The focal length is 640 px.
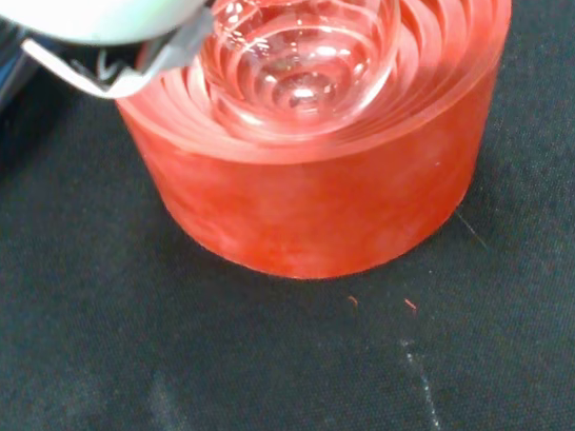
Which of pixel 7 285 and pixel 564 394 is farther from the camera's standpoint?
pixel 7 285

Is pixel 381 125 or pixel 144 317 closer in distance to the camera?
pixel 381 125

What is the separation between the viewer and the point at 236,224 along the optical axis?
0.148 m

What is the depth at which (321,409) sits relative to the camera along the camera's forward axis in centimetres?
14.4

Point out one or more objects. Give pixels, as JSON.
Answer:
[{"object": "glass bulb", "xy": [300, 44]}]

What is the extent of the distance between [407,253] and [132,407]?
3.00 inches

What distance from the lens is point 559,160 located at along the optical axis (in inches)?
6.86

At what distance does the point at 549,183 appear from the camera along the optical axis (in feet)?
0.559

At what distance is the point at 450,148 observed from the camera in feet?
0.458

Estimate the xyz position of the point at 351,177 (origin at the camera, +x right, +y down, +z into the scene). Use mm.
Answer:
(13, -8, 130)

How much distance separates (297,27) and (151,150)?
43 millimetres

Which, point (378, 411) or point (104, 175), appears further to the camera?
point (104, 175)

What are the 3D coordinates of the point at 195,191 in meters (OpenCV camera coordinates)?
(-0.021, -0.005, 0.143)

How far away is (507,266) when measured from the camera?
0.521 feet

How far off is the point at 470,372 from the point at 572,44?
4.27 inches

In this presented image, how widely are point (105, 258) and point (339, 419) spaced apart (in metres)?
0.074

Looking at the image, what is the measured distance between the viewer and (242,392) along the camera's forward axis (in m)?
0.148

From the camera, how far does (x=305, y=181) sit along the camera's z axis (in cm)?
12.9
